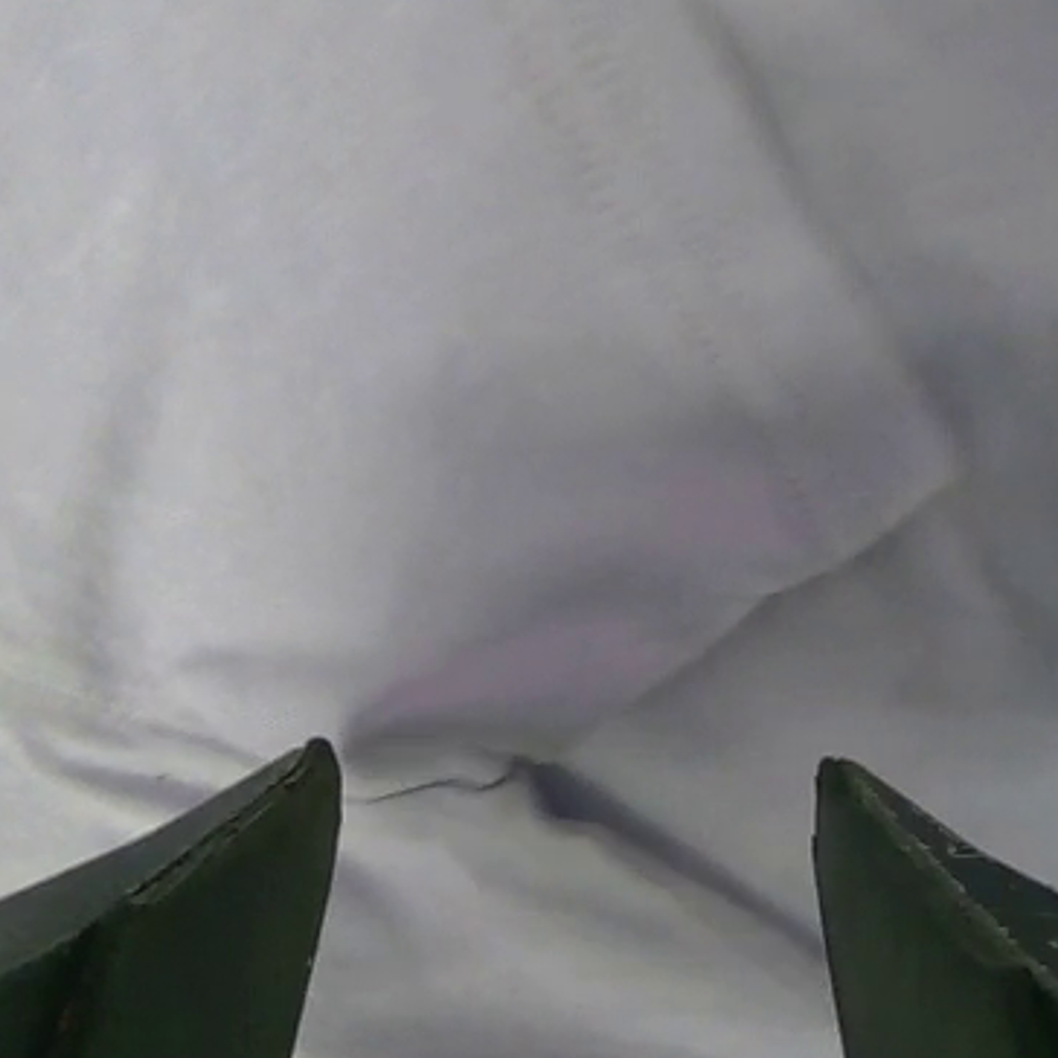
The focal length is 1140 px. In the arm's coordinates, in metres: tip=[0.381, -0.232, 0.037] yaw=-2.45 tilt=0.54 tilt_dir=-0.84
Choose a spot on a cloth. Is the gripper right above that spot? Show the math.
Cloth: pixel (600, 382)
Spot straight below the gripper: (583, 712)
Error right in the picture ≈ 0.003 m
Error up in the picture ≈ 0.049 m
Picture right, in the arm's axes = (cos(yaw), sin(yaw)) = (cos(-2.45), sin(-2.45)) = (-0.770, -0.638)
Picture up, in the arm's axes = (-sin(yaw), cos(yaw)) = (0.638, -0.770)
Move = error right × picture right + error up × picture up = 0.003 × (-0.770, -0.638) + 0.049 × (0.638, -0.770) = (0.029, -0.040) m
New position = tip + move = (0.381, -0.232) + (0.029, -0.040) = (0.410, -0.272) m
Distance to move = √(0.029² + (-0.040)²) = 0.049 m
Lined up (within 0.02 m)? 0.049 ≥ 0.02, so no
